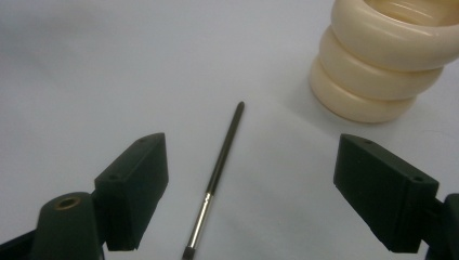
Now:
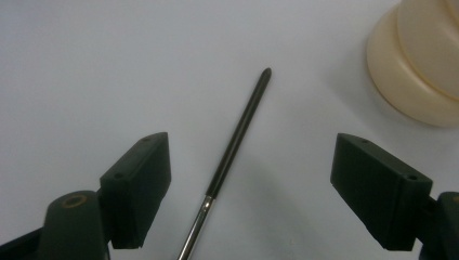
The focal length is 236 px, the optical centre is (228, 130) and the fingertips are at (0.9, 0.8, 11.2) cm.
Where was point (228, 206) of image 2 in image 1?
[225, 201]
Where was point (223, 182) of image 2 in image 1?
[218, 182]
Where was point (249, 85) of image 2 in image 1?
[229, 114]
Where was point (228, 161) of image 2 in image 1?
[220, 165]
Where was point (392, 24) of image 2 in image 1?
[319, 64]
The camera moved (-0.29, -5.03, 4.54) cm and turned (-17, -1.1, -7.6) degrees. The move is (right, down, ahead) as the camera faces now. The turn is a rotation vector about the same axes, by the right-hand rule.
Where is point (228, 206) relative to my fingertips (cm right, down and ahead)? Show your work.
Match in image 1: (225, 201)
Lens distortion: small
Without the rotation = (225, 201) rotated by (17, 1.1, 7.6) degrees = (225, 128)
Disparity in y = 128 - 206 = -78 px
Pixels from centre = 128 - 130 = -2 px
Depth = (focal length * move down - pixels from centre * move ahead) / disparity = (236 * (-5.03) - (-2) * 4.54) / (-78) = (-1187.08 - (-9.08)) / (-78) = -1178 / (-78) = 15.1 cm
Right of the camera = (x - centre x) * depth / focal length = (228 - 228) * 15.1 / 236 = 0.0 cm
Down from the camera = (y - centre y) * depth / focal length = (206 - 130) * 15.1 / 236 = 4.9 cm
Offset = (right, down, depth) - fingertips = (0.0, 4.9, 15.1) - (0.9, 0.8, 11.2) = (-0.9, 4.1, 3.9) cm
Between the fingers? no
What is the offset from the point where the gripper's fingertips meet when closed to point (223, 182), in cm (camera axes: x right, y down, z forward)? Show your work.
Match in image 1: (218, 182)
Lens distortion: small
Without the rotation = (218, 182) rotated by (17, 1.1, 7.6) degrees = (221, 110)
Disparity in y = 110 - 182 = -72 px
Pixels from centre = 110 - 130 = -20 px
Depth = (focal length * move down - pixels from centre * move ahead) / disparity = (236 * (-5.03) - (-20) * 4.54) / (-72) = (-1187.08 - (-90.8)) / (-72) = -1096.28 / (-72) = 15.2 cm
Right of the camera = (x - centre x) * depth / focal length = (223 - 228) * 15.2 / 236 = -0.3 cm
Down from the camera = (y - centre y) * depth / focal length = (182 - 130) * 15.2 / 236 = 3.3 cm
Offset = (right, down, depth) - fingertips = (-0.3, 3.3, 15.2) - (0.9, 0.8, 11.2) = (-1.2, 2.5, 4.0) cm
Between the fingers? no
